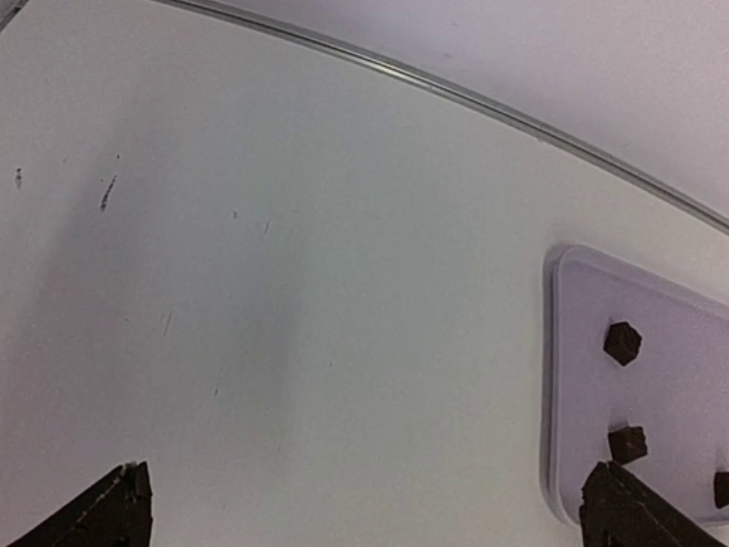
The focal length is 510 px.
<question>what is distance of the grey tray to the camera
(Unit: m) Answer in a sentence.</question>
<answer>The grey tray has a depth from the camera of 0.36 m.</answer>
